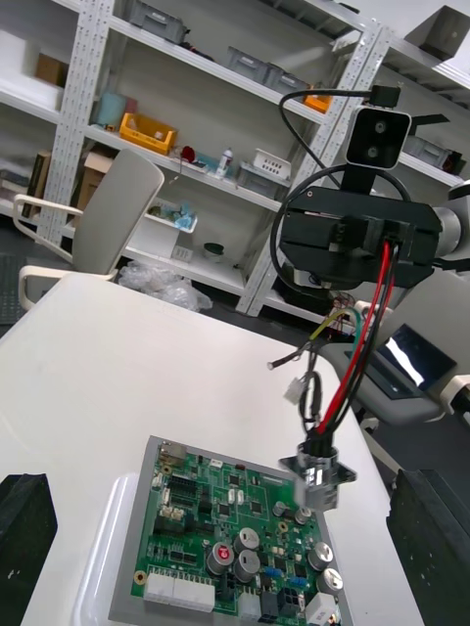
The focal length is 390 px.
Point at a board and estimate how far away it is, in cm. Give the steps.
Position in the image: (186, 507)
Edge pixels: (144, 518), (308, 550)
Apparent span = √((308 - 144)² + (550 - 518)²) = 167 px
Physical span ≈ 15.2 cm
Distance from the camera = focal length × physical span / apparent span = 390 × 15.2 / 167 = 35.5 cm
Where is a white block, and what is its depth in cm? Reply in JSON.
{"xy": [318, 609], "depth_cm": 28.4}
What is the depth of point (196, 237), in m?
3.149
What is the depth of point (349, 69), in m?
2.258
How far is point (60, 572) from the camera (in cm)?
38.8
